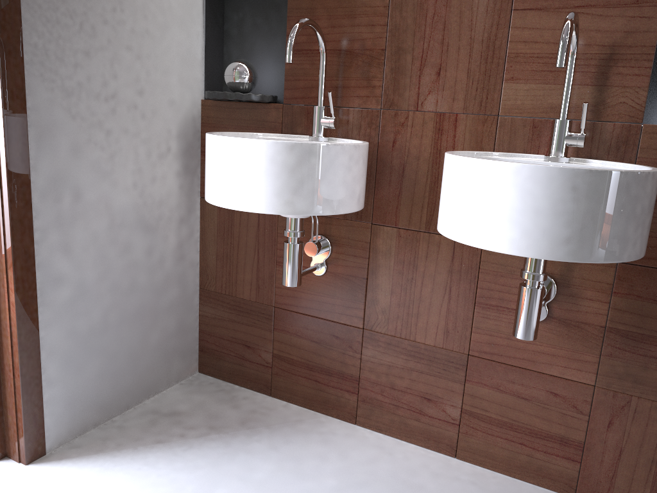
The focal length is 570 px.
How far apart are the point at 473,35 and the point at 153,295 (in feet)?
3.91

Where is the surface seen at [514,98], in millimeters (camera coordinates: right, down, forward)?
(451, -359, 1381)

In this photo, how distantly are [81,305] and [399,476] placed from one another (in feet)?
3.20

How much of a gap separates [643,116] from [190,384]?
5.16 feet

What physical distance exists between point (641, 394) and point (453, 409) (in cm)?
47

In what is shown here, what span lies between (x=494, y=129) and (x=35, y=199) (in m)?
1.14

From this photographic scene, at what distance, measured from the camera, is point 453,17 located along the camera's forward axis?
1417mm

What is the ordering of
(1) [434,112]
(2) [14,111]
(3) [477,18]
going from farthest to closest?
(1) [434,112] → (3) [477,18] → (2) [14,111]

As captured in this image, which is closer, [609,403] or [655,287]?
[655,287]

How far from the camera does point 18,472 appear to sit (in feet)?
4.74

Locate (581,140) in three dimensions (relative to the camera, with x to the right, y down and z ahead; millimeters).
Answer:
(564, -237, 1268)

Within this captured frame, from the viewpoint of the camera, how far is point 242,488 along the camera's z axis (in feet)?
4.71

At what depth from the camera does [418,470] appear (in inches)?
61.2

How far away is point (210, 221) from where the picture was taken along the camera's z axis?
1899 millimetres

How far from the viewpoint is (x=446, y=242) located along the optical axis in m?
1.52

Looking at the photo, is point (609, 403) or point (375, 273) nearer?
point (609, 403)

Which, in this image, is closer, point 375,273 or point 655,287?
point 655,287

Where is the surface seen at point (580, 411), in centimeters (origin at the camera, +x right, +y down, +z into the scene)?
(64, 41, 143)

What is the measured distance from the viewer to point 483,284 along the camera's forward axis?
58.9 inches

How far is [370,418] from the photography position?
1.73 meters

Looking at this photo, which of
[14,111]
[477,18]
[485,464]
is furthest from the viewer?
[485,464]

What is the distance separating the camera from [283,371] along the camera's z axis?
6.10 ft

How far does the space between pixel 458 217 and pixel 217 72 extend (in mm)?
1116
